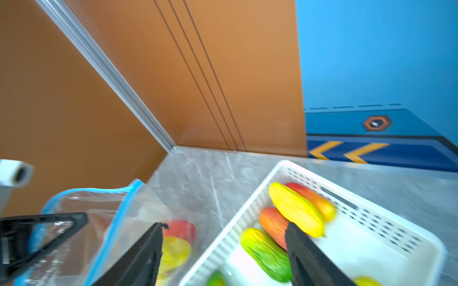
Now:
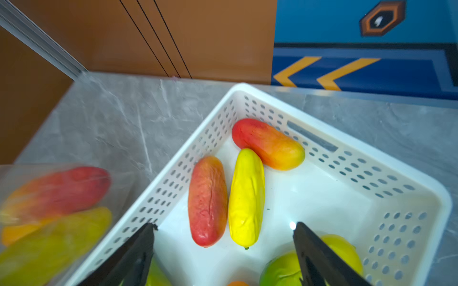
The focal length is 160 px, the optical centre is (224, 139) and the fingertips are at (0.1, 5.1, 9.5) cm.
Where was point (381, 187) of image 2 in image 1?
[401, 240]
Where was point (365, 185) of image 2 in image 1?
[390, 239]
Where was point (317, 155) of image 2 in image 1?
[347, 213]
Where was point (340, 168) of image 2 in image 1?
[367, 224]
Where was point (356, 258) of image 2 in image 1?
out of view
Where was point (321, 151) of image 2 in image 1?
[349, 209]
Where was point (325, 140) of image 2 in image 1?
[349, 201]
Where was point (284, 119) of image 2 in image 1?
[317, 185]
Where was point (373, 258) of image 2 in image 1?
out of view
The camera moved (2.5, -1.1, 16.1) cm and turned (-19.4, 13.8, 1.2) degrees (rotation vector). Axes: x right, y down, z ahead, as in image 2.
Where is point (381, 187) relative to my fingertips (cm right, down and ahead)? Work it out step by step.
Match in image 1: (401, 240)
Lens distortion: small
Without the rotation = (401, 240) rotated by (19.4, -13.8, -1.2) degrees = (320, 162)
Shift in x = 320 - 381 = -61 px
Pixels from centre = 320 - 224 = 96 px
Depth = (focal length · move right - pixels from centre · move ahead) / shift = (160 · 2.5 - 96 · 16.1) / (-61) = (400 - 1545.6) / (-61) = -1145.6 / (-61) = 18.8 cm
Right of the camera ≈ 18.5 cm
Down from the camera ≈ 5.2 cm
From the fingertips = (right, down, depth) - fingertips = (18.5, 5.2, 18.8) - (0.1, 5.1, 9.5) = (18.4, 0.1, 9.3) cm
If I closed now, would that point be between the fingertips? no
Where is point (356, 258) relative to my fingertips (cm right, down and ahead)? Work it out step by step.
Match in image 1: out of view, so can't triangulate
Estimated depth ≈ 16.9 cm
Right of the camera ≈ 14.0 cm
Down from the camera ≈ 11.7 cm
From the fingertips = (right, down, depth) - fingertips = (14.0, 11.7, 16.9) - (0.1, 5.1, 9.5) = (13.9, 6.6, 7.4) cm
If I closed now, would that point be between the fingertips? no
